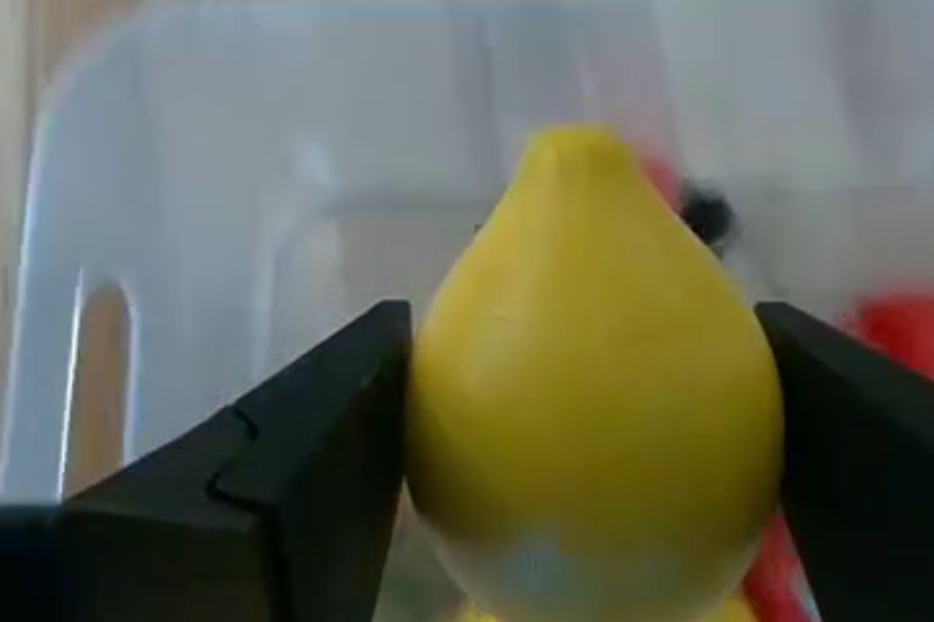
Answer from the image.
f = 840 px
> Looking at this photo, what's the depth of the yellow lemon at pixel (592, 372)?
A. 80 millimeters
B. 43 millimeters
A
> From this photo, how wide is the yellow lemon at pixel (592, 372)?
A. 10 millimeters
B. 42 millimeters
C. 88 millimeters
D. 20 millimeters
B
